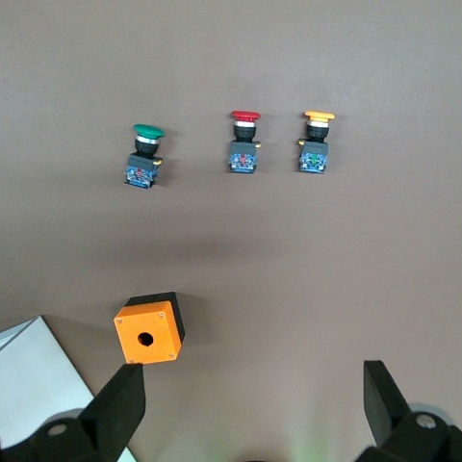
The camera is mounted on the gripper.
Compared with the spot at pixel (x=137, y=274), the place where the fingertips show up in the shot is lower.
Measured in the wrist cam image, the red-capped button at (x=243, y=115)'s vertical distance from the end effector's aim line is 6.6 in up.
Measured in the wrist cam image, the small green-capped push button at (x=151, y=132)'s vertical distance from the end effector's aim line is 5.9 in up.
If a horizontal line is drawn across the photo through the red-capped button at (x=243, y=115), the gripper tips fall below it.
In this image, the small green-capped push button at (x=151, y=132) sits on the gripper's left.
